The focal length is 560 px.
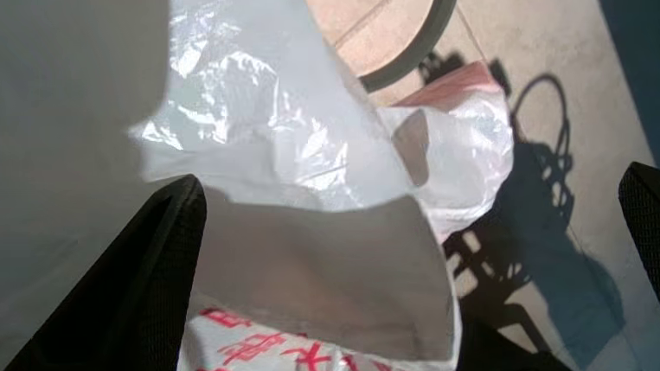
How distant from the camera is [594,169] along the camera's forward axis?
725mm

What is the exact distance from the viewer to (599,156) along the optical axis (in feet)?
2.376

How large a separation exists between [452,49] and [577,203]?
297 millimetres

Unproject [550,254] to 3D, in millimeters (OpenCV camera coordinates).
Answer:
(296, 93, 733)

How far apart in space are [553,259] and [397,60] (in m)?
0.377

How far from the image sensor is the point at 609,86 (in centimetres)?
69.9

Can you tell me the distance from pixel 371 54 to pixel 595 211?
42.0 cm

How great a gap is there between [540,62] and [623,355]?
546 millimetres

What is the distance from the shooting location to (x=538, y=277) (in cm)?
73.5

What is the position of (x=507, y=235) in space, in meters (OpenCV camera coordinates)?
(0.224, 0.064, 0.694)

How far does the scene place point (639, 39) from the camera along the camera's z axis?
702 mm

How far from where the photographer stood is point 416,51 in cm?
54.0

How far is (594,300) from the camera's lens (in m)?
0.794

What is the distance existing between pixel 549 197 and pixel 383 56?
31.8 centimetres

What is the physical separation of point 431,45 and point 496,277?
12.70 inches

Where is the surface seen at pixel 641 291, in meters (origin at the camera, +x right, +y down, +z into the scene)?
(0.492, 0.168, 0.848)

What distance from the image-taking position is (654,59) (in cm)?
72.1

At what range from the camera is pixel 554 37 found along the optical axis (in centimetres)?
64.2
